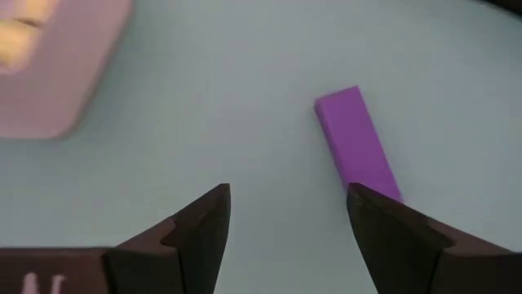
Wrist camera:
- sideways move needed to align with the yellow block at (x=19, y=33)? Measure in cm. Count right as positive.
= -15.4
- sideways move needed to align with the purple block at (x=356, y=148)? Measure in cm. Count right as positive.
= 3.9
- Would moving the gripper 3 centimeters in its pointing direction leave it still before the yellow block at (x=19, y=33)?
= yep
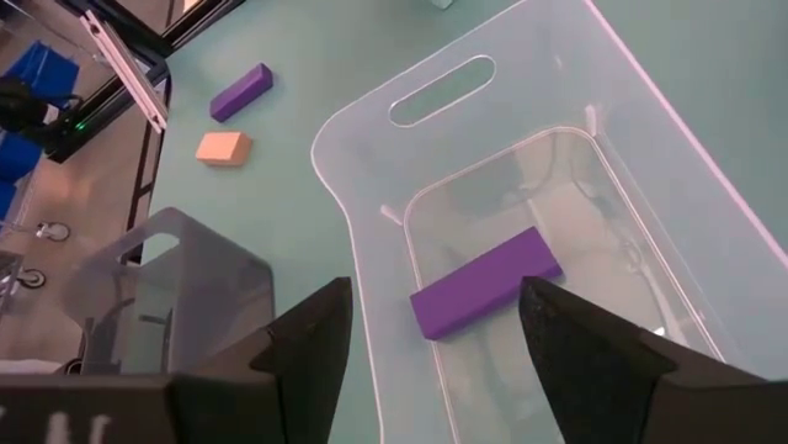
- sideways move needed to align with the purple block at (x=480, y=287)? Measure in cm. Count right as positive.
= 3.1
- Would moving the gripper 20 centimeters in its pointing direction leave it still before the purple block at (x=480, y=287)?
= nope
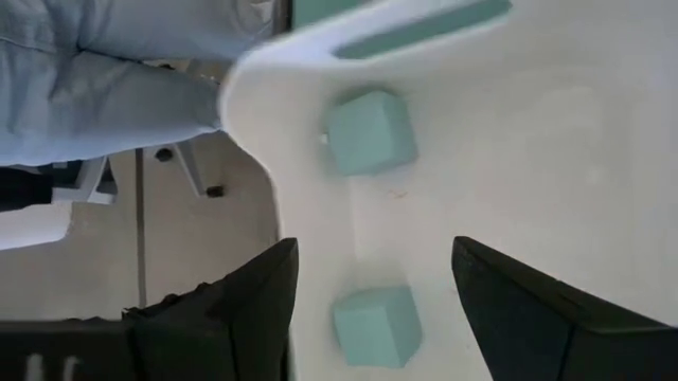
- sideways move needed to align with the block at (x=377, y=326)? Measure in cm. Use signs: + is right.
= 0.7
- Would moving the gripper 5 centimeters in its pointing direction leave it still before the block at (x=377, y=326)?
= nope
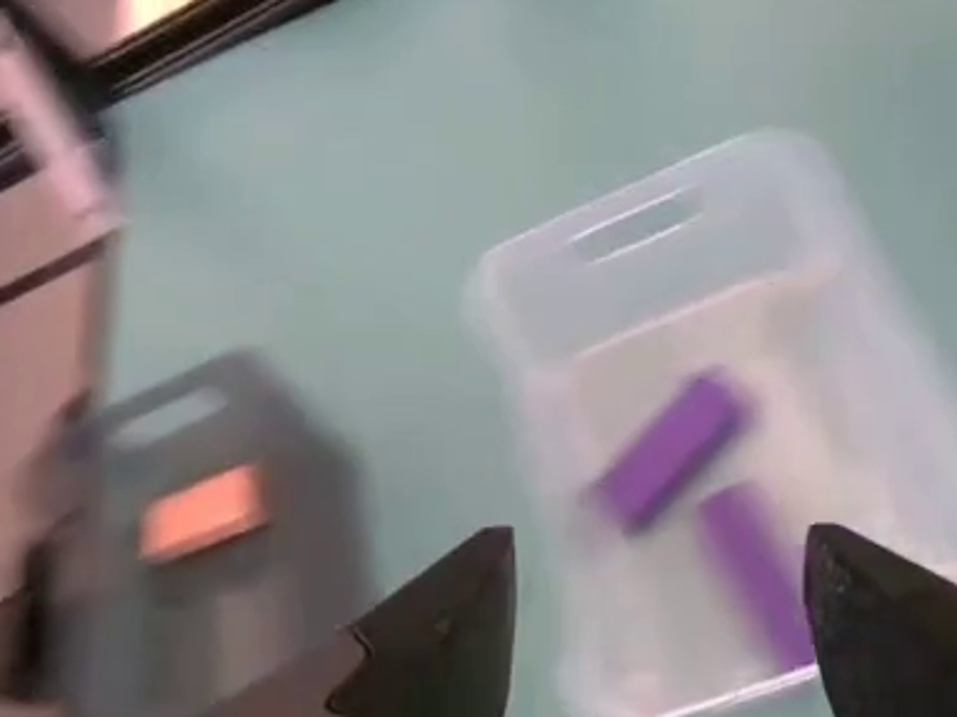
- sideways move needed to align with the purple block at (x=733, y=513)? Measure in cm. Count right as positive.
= 4.8
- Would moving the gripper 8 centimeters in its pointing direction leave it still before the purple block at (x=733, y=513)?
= yep
